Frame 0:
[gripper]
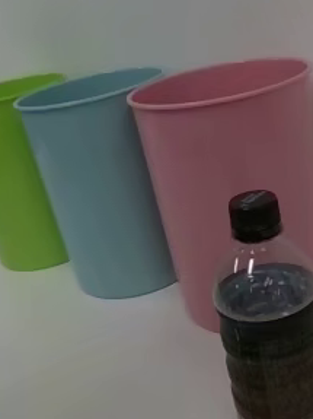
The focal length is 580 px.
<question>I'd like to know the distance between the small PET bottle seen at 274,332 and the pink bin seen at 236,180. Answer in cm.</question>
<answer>16 centimetres</answer>
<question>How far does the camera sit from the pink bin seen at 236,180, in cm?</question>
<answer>46 centimetres</answer>
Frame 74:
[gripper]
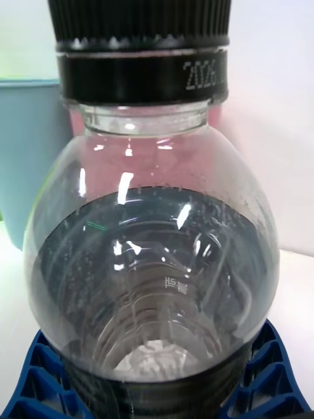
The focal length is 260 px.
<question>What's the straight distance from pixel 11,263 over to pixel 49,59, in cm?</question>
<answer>32 centimetres</answer>
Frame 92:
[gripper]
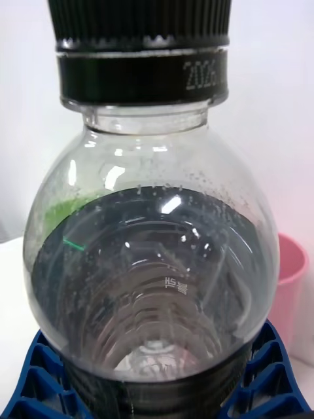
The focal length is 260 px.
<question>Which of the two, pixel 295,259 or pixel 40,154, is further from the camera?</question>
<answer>Pixel 40,154</answer>
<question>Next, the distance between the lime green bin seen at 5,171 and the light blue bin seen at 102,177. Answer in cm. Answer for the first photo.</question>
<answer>17 centimetres</answer>
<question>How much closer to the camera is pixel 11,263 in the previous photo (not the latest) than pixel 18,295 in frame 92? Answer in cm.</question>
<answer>27 centimetres</answer>
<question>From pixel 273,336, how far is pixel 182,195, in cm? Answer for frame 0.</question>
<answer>18 centimetres</answer>
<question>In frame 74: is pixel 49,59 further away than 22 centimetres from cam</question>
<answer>Yes</answer>
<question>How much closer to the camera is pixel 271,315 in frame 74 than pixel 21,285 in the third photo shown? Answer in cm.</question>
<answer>39 centimetres</answer>
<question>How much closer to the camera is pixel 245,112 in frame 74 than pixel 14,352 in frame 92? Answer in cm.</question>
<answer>14 centimetres</answer>
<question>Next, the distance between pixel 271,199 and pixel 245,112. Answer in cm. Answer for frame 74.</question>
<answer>12 centimetres</answer>
